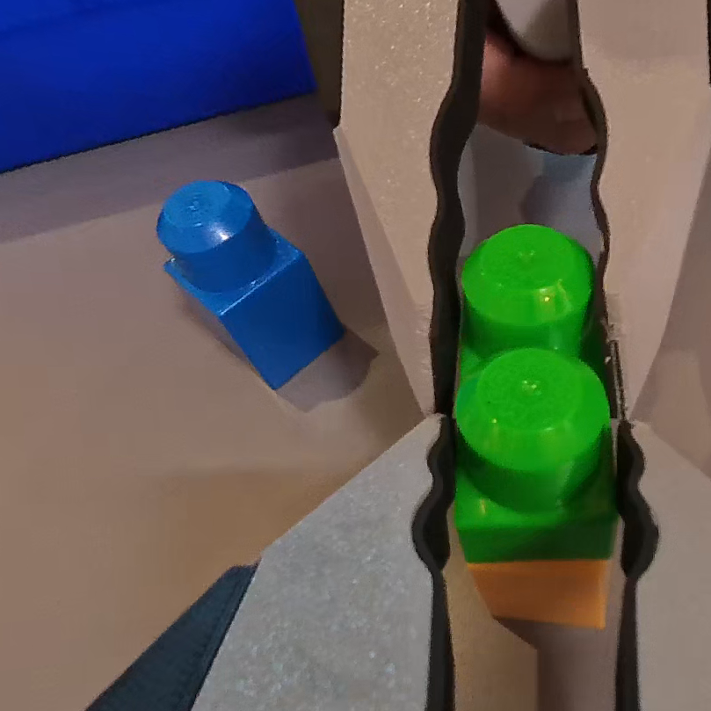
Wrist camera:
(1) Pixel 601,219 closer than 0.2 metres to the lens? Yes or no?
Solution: Yes.
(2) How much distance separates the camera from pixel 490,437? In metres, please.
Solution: 0.117 metres.
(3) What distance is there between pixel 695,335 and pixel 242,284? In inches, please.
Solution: 5.5 inches.
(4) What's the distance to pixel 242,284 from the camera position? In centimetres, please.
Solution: 22.6 centimetres.
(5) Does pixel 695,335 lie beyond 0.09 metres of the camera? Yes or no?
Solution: Yes.
